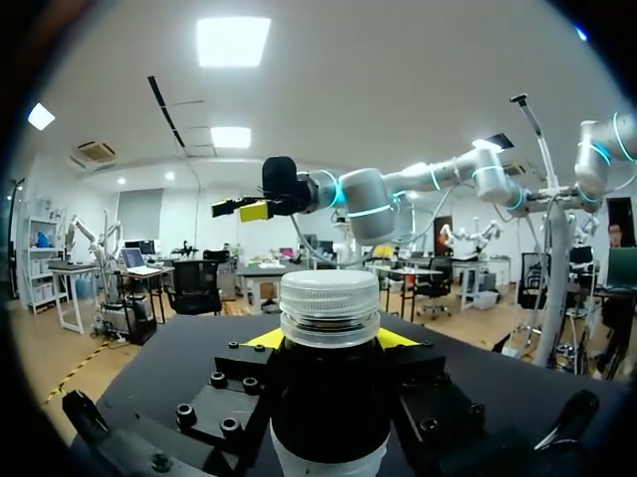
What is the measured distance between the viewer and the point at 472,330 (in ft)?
6.80

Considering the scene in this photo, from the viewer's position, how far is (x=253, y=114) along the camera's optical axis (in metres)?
1.79

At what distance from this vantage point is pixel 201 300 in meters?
1.53

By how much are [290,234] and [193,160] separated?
2300 mm

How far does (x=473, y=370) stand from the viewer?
0.784 feet

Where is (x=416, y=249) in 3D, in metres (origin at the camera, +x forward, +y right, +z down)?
(4.846, 2.243, 0.115)

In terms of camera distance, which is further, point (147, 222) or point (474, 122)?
point (147, 222)

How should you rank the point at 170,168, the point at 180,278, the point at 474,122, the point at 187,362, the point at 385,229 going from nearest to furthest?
the point at 187,362 → the point at 385,229 → the point at 180,278 → the point at 474,122 → the point at 170,168

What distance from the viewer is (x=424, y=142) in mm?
2403

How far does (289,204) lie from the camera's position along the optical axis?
35.9 cm

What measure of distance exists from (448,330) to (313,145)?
3024 millimetres

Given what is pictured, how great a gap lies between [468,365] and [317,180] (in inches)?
18.81

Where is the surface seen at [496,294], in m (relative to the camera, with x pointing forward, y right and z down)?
(2.698, 2.968, 0.859)

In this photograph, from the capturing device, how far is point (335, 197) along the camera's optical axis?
1.558 ft

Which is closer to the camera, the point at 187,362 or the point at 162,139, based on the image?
the point at 187,362

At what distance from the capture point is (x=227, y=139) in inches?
84.90

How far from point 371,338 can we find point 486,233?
4289 millimetres

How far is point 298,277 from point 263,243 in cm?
395.8

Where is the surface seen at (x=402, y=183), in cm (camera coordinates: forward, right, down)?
(69.7, 27.7, -22.2)

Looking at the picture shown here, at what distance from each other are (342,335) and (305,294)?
22 millimetres

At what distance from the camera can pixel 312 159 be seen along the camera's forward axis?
3.02 metres

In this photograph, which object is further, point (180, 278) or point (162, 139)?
point (162, 139)

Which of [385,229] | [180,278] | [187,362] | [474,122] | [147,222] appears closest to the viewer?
[187,362]
